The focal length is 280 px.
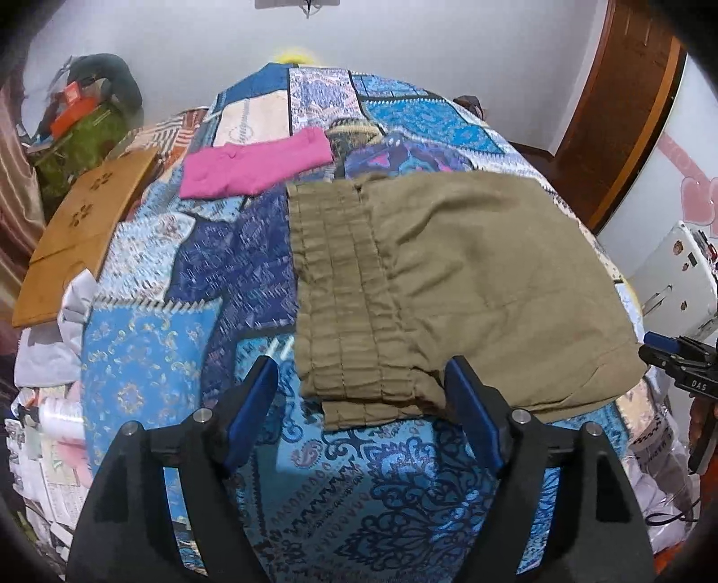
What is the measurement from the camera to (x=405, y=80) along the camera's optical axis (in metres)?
1.228

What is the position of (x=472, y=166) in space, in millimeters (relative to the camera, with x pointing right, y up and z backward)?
(164, 182, -354)

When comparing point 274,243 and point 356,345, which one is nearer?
point 356,345

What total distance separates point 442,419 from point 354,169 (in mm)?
257

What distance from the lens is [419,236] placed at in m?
0.168

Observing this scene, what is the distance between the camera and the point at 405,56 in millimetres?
1091

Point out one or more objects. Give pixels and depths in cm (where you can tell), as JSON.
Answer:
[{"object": "wooden door", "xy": [628, 103]}, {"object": "wooden board", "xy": [85, 224]}, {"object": "patchwork bedspread", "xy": [143, 358], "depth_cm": 19.0}, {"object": "white appliance", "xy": [673, 273]}, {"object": "folded pink garment", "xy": [255, 165], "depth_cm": 39.7}, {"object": "olive-khaki pants", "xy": [453, 287]}]

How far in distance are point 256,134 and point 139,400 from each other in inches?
20.18

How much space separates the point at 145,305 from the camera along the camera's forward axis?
22.2cm

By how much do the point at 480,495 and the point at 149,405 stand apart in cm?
24.5

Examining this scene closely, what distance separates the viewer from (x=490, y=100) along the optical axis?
1.379m

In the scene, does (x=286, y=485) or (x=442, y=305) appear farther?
(x=442, y=305)

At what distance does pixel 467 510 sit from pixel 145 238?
0.392 m

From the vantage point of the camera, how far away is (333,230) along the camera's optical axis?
165 millimetres

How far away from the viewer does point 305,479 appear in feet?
0.350

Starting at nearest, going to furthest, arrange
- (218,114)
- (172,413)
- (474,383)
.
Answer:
1. (474,383)
2. (172,413)
3. (218,114)

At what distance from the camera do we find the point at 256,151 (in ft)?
1.410

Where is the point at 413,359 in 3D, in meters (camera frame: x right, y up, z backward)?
(0.024, -0.032, -0.121)
